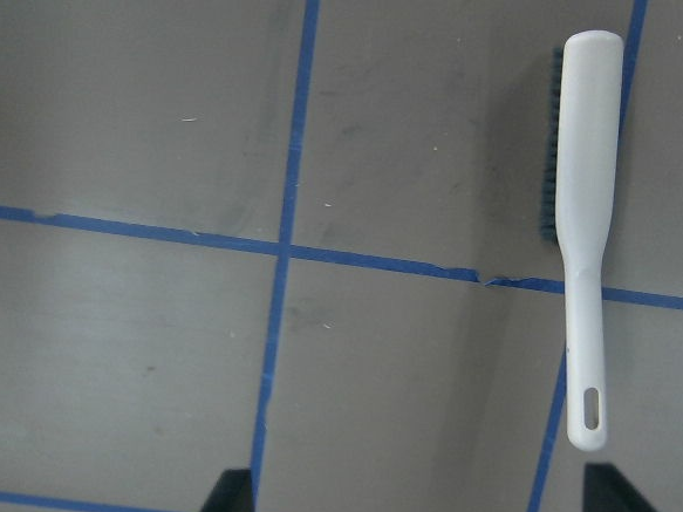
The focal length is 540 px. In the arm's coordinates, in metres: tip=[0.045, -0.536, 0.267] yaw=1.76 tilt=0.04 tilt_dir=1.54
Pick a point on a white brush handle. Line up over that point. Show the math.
White brush handle: pixel (592, 55)
Going straight down, the gripper lands at: (379, 317)
Error right in the picture ≈ 0.145 m
Error up in the picture ≈ 0.183 m
Picture right, in the arm's axes = (cos(yaw), sin(yaw)) = (cos(1.76), sin(1.76)) = (-0.188, 0.982)
Picture up, in the arm's axes = (-sin(yaw), cos(yaw)) = (-0.982, -0.188)
Move = error right × picture right + error up × picture up = 0.145 × (-0.188, 0.982) + 0.183 × (-0.982, -0.188) = (-0.207, 0.108) m
Target = tip + move = (0.045, -0.536) + (-0.207, 0.108) = (-0.162, -0.428) m
Length of the move = √((-0.207)² + 0.108²) = 0.233 m
Already lined up (within 0.02 m)? 0.233 ≥ 0.02, so no
